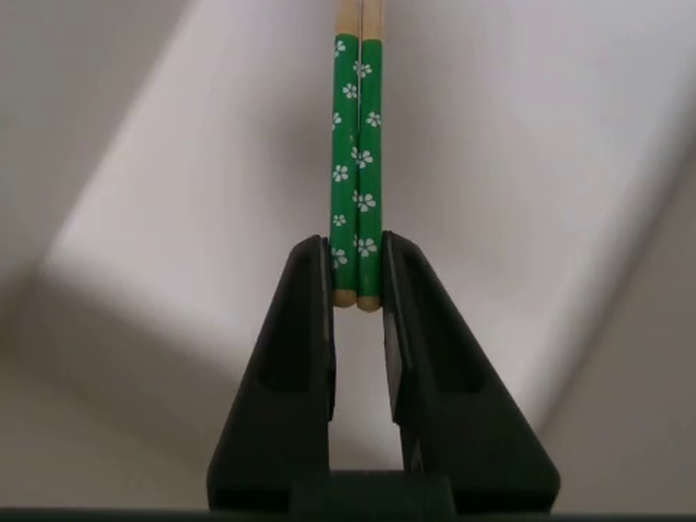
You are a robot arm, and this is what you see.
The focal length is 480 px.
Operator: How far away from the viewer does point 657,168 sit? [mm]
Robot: 319 mm
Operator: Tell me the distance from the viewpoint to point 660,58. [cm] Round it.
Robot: 31 cm
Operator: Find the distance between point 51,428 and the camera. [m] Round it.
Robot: 0.24 m
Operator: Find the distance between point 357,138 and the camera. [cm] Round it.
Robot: 13 cm
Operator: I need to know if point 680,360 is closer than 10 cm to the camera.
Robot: no
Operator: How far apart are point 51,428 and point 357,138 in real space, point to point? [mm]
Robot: 228 mm
